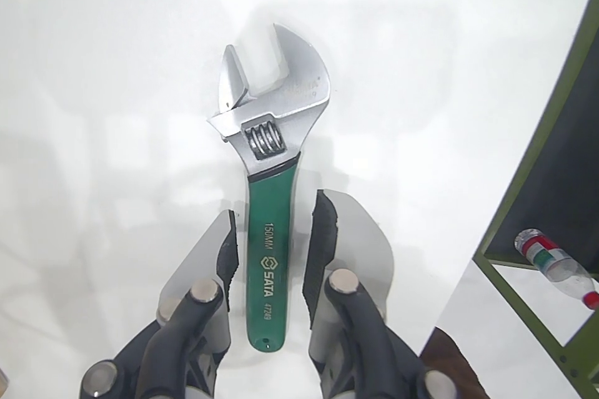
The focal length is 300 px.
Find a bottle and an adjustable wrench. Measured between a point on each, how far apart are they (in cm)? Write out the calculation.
Bottle: pixel (554, 268), depth: about 57.9 cm
Adjustable wrench: pixel (271, 160), depth: about 10.8 cm
Offset across the image: about 60.0 cm
Depth offset = 57.9 - 10.8 = 47.1 cm
Total distance = sqrt(offset across the image^2 + depth offset^2) = sqrt(60.0^2 + 47.1^2) = 76.3 cm
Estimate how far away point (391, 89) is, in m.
0.100
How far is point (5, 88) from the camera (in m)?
0.111
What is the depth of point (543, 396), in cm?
115.9
